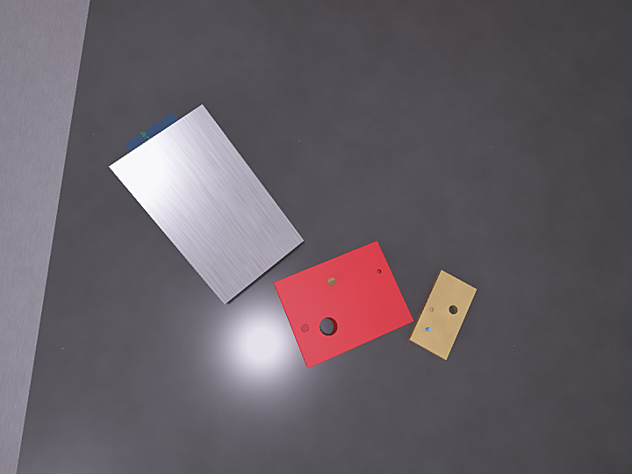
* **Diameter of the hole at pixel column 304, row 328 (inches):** 0.4 inches
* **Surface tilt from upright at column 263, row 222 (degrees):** 70°
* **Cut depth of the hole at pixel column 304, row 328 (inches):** 0.3 inches
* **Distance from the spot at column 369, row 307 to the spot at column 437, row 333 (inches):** 4.3 inches
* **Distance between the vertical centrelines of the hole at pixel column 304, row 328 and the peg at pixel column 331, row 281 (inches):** 2.6 inches
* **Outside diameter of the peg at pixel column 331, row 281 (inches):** 0.4 inches
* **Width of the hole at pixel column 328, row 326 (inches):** 0.9 inches
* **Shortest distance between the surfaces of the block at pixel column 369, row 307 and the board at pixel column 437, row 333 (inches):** 0.6 inches
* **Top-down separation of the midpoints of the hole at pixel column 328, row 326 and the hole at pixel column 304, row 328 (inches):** 1.2 inches
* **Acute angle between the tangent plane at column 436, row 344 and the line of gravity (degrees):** 90°
